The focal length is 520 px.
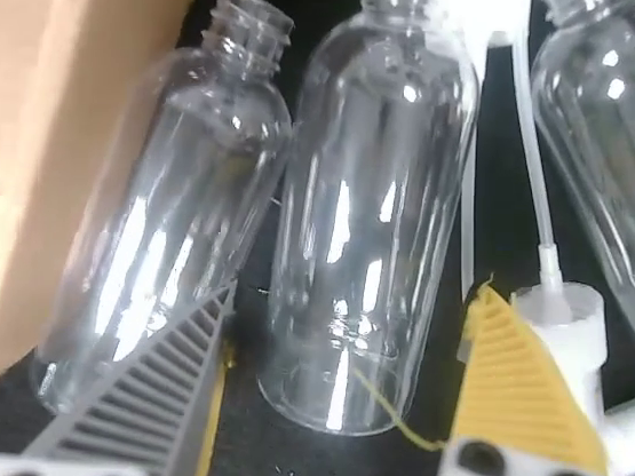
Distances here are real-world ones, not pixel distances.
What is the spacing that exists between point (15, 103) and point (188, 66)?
0.251ft

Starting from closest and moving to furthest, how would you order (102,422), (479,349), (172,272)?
(102,422) < (479,349) < (172,272)

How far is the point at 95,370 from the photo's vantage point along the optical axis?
13.9 cm

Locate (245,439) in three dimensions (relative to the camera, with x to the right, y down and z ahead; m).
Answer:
(-0.025, 0.070, 0.181)

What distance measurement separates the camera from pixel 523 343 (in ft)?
0.353

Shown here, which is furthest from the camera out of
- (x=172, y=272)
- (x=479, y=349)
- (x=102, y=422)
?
(x=172, y=272)

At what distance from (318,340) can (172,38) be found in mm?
93

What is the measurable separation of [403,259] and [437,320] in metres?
0.055

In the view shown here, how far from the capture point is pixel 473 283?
6.33 inches

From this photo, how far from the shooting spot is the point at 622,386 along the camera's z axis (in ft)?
0.534

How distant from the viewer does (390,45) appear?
11.3cm

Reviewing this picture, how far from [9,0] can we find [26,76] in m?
0.023

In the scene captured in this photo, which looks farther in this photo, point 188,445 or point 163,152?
point 163,152

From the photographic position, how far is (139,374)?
96 millimetres

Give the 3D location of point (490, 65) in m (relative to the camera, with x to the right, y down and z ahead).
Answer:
(0.048, -0.048, 0.145)

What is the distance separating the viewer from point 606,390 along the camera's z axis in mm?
164

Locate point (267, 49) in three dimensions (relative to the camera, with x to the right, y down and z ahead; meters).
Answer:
(-0.012, -0.043, 0.118)

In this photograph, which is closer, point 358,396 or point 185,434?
point 185,434

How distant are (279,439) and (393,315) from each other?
0.084 m

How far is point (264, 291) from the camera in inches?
6.67

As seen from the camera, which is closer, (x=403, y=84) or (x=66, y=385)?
(x=403, y=84)

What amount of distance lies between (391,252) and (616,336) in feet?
0.290

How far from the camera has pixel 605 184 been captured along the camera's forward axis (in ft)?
0.393
